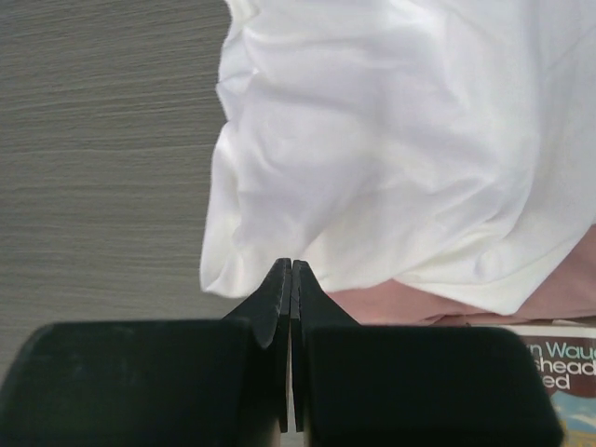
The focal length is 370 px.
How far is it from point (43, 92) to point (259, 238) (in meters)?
0.288

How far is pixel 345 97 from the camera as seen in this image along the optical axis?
0.184 m

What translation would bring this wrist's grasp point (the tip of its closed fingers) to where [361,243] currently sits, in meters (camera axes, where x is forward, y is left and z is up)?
(0.046, -0.036, 0.007)

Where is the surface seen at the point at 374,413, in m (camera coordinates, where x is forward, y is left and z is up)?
(0.030, -0.006, -0.016)

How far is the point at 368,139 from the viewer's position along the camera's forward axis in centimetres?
18.5

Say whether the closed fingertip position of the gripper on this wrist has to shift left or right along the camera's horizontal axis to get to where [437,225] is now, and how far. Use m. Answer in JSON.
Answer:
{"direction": "right", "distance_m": 0.073}

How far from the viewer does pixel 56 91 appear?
33.1 cm

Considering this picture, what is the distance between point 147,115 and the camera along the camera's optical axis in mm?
314

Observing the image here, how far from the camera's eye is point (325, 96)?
186 millimetres

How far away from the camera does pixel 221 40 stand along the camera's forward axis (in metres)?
0.289

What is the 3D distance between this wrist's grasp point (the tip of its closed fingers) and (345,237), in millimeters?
56

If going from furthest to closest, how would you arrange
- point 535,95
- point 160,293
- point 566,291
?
point 160,293 > point 566,291 > point 535,95

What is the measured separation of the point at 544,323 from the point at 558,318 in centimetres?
1.2

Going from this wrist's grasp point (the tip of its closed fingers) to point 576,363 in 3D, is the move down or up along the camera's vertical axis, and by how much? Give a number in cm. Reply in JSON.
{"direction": "down", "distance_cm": 7.1}

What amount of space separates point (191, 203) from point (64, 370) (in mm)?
295

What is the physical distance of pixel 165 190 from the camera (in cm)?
32.0

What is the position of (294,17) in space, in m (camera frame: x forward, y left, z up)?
(0.187, 0.002, 0.106)

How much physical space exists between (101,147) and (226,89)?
180 mm

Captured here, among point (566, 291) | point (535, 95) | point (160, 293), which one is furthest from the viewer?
point (160, 293)

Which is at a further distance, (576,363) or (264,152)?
(576,363)

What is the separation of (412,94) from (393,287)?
11.3cm

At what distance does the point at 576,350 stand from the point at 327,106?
21.7 centimetres

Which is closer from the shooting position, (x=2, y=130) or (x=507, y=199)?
(x=507, y=199)

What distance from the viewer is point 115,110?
0.320 metres

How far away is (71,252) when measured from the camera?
0.354 metres

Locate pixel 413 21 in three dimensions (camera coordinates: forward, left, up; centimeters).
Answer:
(17.7, -5.6, 9.9)
